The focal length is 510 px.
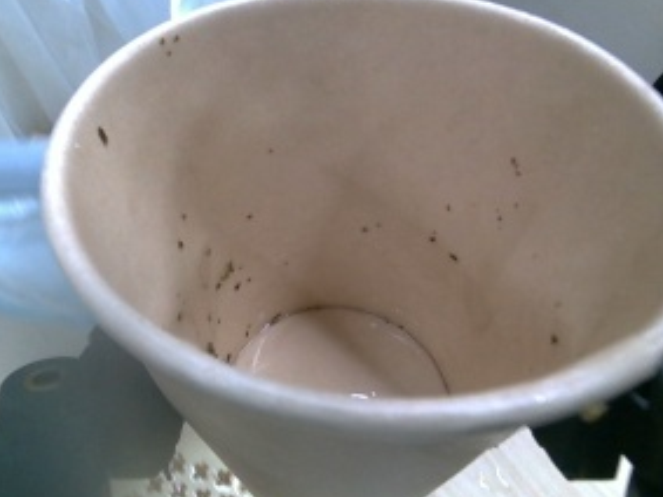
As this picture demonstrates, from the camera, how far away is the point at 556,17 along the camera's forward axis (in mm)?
1406

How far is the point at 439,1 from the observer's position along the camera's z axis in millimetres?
90

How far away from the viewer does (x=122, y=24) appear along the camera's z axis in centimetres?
27.4

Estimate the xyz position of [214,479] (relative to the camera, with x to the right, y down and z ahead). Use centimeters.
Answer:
(-5.5, 10.7, 23.3)

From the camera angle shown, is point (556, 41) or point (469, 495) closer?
point (556, 41)

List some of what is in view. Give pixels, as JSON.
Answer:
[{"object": "paper cup", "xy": [364, 249]}]

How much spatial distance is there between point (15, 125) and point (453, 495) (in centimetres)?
36.6

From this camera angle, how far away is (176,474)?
0.23 meters

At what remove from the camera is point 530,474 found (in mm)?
364

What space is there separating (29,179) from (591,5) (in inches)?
59.92

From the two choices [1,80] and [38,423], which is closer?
[38,423]

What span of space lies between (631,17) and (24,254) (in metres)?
1.49

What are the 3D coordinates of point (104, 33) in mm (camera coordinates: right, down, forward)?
(-129, -121, 279)

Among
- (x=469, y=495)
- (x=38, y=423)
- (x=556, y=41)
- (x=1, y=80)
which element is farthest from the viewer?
(x=469, y=495)

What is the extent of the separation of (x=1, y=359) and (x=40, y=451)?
272mm

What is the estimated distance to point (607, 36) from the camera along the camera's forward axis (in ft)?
4.33

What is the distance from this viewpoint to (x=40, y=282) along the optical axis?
152mm

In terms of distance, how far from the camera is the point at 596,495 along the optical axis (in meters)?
0.37
